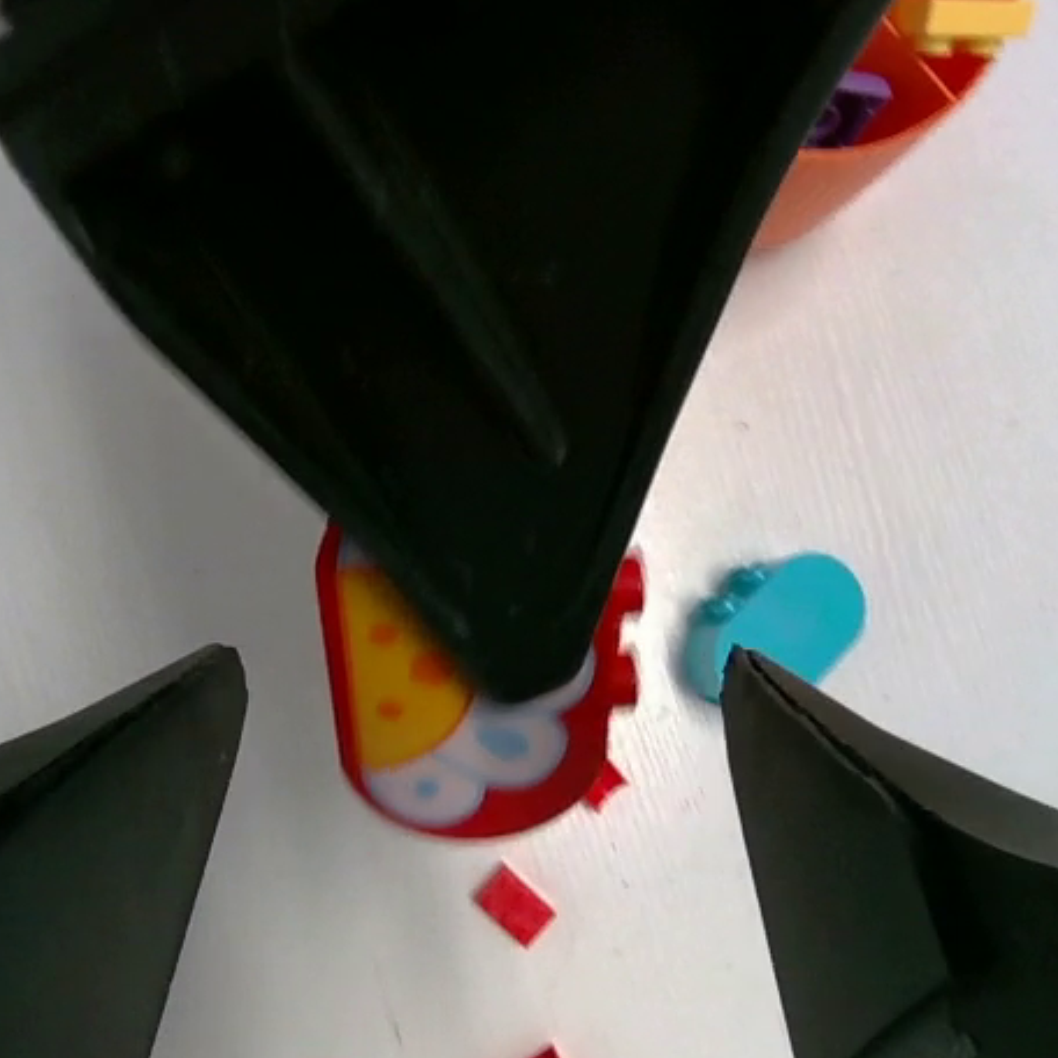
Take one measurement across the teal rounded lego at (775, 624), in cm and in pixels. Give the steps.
Real size ≈ 6.3 cm
Endpoints: (686, 641), (863, 608)
Size in pixels = √((863 − 686)² + (641 − 608)²) = 180 px
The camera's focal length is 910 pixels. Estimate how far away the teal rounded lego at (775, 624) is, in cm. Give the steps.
Depth = focal length × real size ÷ size in pixels = 910 × 6.3 ÷ 180 = 31.9 cm
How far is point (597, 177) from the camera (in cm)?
8.2
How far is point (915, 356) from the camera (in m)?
0.363
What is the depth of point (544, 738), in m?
0.129
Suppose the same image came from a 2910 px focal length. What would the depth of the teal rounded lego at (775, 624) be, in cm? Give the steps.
Depth = focal length × real size ÷ size in pixels = 2910 × 6.3 ÷ 180 = 101.8 cm
